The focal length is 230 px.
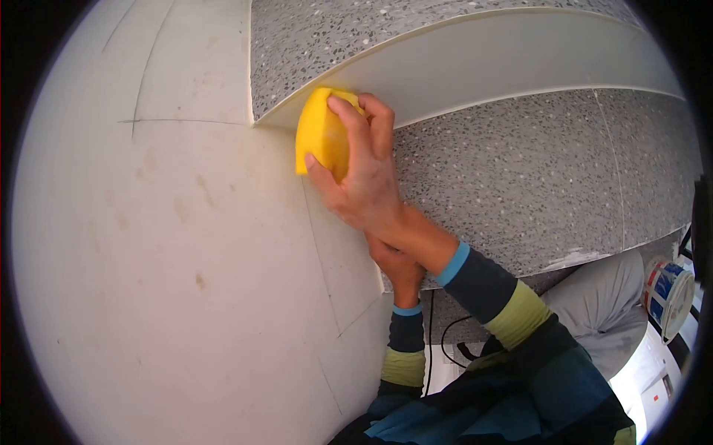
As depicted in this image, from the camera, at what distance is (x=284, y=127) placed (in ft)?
0.801

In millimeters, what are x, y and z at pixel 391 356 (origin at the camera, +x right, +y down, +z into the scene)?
(54, 213, 352)

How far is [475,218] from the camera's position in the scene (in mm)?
311

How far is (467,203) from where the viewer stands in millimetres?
313

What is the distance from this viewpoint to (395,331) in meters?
0.369

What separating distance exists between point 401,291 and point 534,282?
39.7cm

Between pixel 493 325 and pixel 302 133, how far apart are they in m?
0.308

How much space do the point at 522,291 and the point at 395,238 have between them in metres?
0.165

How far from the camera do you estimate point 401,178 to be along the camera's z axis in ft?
1.164

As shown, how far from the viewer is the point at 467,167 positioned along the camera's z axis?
30.0 cm

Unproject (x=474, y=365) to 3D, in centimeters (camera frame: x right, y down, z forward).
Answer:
(23.6, 27.5, 37.3)

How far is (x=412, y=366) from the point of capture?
339mm

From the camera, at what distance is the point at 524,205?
0.881 ft

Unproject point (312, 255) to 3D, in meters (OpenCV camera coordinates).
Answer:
(-0.059, 0.028, 0.278)

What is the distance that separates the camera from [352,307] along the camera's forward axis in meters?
0.328
